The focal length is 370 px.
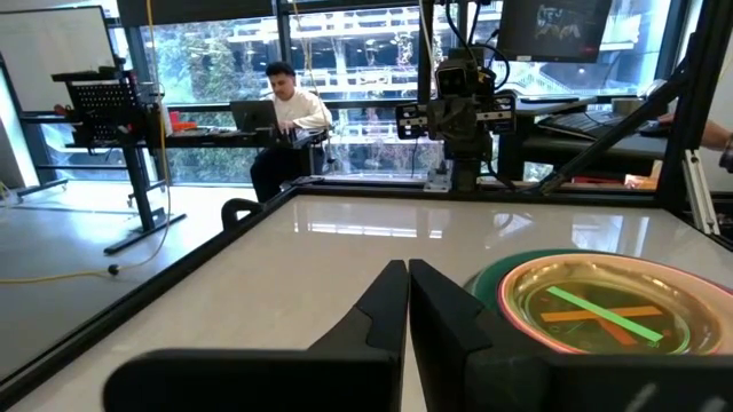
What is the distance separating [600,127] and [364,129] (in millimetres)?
2488

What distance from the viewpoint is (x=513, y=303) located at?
345 mm

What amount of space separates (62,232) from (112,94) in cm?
153.1

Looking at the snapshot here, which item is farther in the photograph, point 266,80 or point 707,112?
point 266,80

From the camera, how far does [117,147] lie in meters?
2.10

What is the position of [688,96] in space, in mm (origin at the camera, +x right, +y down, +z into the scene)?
(524, -186, 603)

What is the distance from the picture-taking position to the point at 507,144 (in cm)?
105.2

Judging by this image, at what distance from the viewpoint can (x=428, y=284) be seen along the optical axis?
0.285 ft

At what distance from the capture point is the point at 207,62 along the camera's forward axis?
3360mm

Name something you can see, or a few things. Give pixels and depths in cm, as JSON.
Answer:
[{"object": "table", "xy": [332, 275], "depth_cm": 48.8}]

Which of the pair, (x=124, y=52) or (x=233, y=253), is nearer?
(x=233, y=253)

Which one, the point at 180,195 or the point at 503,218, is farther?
the point at 180,195

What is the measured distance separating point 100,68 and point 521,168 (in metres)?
2.17

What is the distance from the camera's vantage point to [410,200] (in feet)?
2.52

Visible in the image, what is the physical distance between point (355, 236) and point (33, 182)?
444.9 centimetres

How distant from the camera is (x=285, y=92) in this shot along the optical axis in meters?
2.60

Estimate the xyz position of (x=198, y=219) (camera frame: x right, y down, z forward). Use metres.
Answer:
(-1.397, 0.076, 3.016)

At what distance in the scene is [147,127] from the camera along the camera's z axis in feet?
6.82
